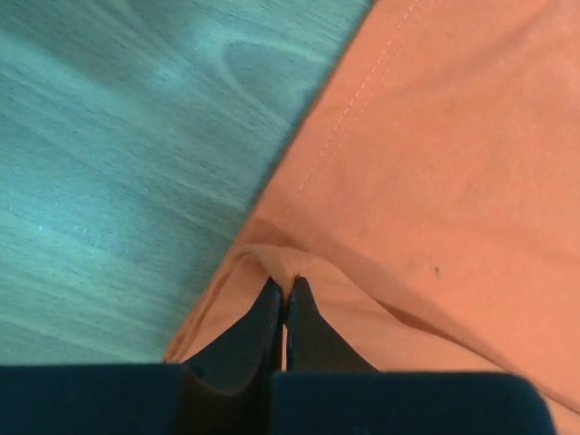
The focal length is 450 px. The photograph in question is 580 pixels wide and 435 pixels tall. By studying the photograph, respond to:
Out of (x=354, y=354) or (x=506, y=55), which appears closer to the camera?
(x=354, y=354)

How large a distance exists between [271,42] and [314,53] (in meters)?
0.02

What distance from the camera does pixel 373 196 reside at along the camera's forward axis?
193mm

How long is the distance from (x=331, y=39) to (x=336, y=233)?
0.08m

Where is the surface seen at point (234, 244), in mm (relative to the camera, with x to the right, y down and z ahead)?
(-23, 11, 188)

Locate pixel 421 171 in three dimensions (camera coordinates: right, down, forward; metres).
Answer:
(0.057, -0.020, 0.195)

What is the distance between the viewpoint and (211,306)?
0.19m

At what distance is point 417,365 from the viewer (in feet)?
0.70

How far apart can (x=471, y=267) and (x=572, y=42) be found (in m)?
0.11

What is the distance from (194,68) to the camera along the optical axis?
0.555 ft

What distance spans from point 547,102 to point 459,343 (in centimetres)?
12.1

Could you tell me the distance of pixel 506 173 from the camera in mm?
203

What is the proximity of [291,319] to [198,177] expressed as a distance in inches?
3.52

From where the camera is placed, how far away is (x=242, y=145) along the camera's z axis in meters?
0.18

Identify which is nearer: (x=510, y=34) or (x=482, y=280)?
(x=510, y=34)

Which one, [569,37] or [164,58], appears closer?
[164,58]

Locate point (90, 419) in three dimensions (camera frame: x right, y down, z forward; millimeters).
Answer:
(-14, 14, 31)

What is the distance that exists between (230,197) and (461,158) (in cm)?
10.2

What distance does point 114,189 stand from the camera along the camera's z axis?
0.17 metres

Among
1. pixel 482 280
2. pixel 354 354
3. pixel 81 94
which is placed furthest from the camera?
pixel 482 280

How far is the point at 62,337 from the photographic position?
0.605 ft

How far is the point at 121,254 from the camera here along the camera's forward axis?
18.1cm

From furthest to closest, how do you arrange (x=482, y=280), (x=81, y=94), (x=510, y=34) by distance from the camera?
(x=482, y=280), (x=510, y=34), (x=81, y=94)
